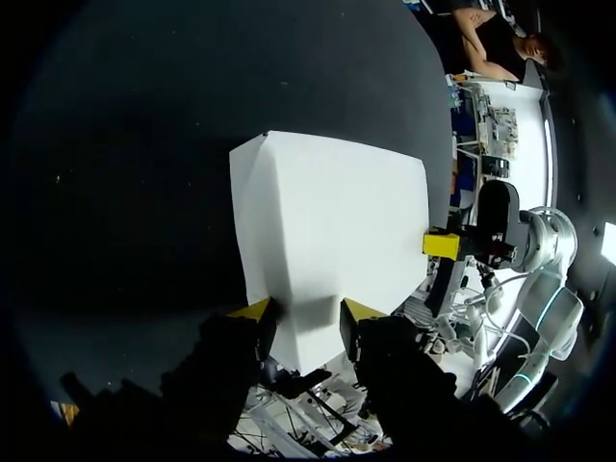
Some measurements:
Operator: From where this photo was taken, how far away is pixel (306, 276)? [centimeters]
Robot: about 9.5 cm
Operator: I need to know: is pixel (268, 261) over 20 cm from the camera? True or false?
Robot: false
Operator: What's the spatial distance between pixel (306, 276) and pixel (263, 270)? [centimeters]
Robot: about 2.5 cm
Operator: How far into the scene is pixel (457, 202), counting from the camera? [centimeters]
Robot: about 338.3 cm
Operator: Estimate the camera's range to pixel (263, 270). [centimeters]
Robot: about 10.5 cm
Operator: How far off is pixel (188, 243) from whoever took this picture? [centimeters]
Robot: about 10.1 cm
Operator: Which is farther away in this picture, pixel (247, 186) or pixel (437, 311)?
Robot: pixel (437, 311)
